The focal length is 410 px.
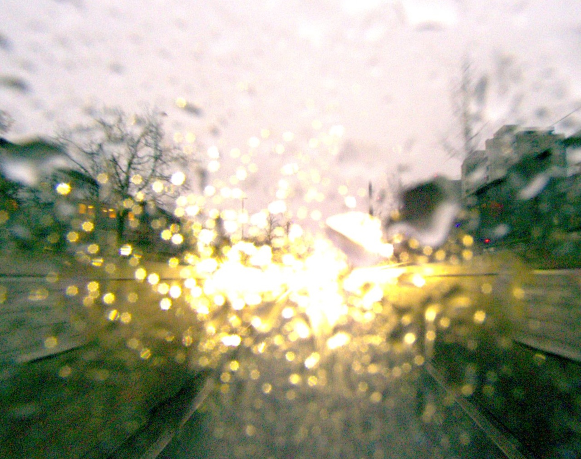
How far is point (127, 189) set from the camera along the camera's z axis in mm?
40583

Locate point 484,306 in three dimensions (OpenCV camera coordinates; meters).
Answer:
(2.59, 1.03, 5.29)

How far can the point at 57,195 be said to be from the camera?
15.9 feet

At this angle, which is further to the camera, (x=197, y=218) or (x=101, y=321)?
(x=197, y=218)

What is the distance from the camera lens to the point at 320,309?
42.8ft

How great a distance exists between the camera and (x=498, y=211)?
17.7 feet

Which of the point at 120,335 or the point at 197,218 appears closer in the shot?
the point at 120,335

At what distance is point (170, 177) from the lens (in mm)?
39573

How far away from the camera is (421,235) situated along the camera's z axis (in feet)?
32.0

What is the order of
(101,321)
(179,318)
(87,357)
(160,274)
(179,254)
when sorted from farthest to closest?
(179,254), (179,318), (160,274), (101,321), (87,357)

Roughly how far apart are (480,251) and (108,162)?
3906cm

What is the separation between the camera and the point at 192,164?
127 feet

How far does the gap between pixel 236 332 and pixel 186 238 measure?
2365mm

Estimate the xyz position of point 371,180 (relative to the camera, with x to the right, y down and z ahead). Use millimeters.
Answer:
(6852, -3986, 34363)

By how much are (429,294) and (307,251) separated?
48.0 m

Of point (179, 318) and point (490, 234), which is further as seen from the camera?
point (179, 318)

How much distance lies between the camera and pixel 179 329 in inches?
309

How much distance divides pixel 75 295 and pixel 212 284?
561cm

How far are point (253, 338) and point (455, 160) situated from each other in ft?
21.6

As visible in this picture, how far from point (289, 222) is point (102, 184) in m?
16.9

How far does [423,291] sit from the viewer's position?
850 cm

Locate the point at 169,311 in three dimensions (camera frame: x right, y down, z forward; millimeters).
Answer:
(-2122, 1464, 7381)

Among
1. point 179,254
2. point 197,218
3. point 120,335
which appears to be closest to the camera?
point 120,335
